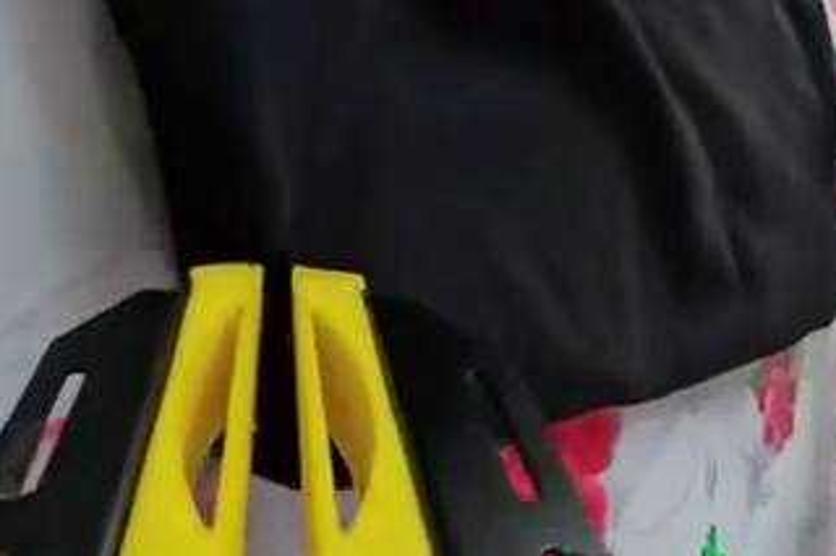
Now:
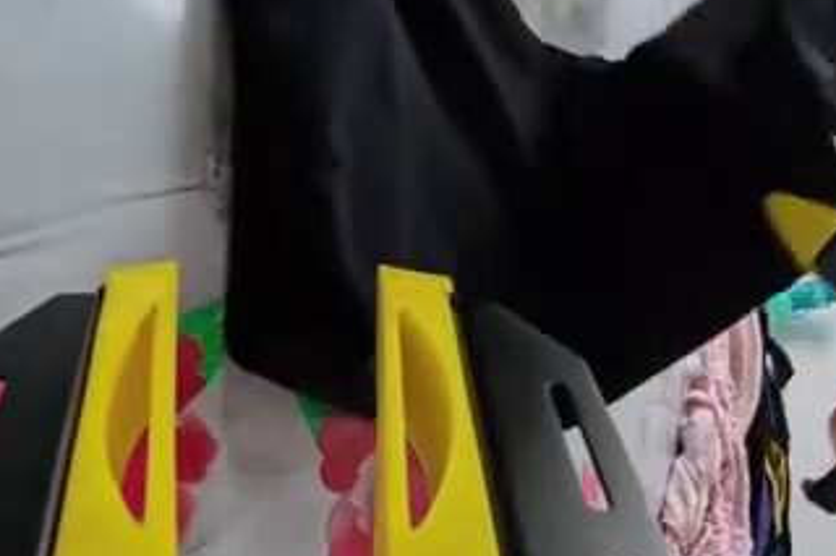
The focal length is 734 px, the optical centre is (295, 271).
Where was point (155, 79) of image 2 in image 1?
[45, 143]
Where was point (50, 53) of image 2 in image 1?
out of view
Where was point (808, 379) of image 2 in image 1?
out of view
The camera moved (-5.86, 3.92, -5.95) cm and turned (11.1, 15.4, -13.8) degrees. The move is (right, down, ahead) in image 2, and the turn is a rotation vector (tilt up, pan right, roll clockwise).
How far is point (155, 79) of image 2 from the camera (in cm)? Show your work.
Same point in image 1: (45, 143)
Lens distortion: too large to triangulate
Depth: about 21.7 cm
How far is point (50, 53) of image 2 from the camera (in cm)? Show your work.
Same point in image 1: out of view, so can't triangulate
Depth: about 18.9 cm
